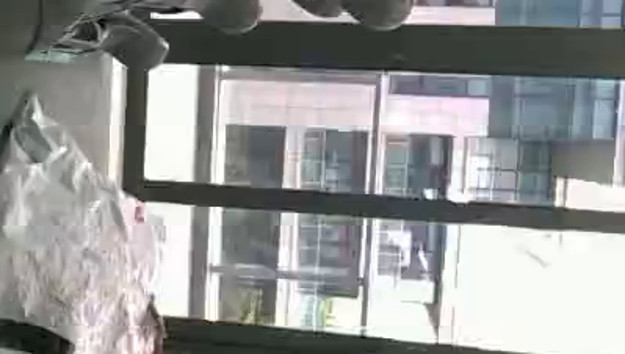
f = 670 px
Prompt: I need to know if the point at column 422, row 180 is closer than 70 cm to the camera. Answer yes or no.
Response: No

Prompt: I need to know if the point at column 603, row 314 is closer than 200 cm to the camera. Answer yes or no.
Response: Yes

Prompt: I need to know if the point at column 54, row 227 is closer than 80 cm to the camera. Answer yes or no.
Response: Yes

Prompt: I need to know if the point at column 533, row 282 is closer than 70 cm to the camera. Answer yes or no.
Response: No

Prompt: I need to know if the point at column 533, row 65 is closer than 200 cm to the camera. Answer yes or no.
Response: Yes

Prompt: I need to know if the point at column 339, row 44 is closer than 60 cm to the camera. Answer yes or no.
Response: No

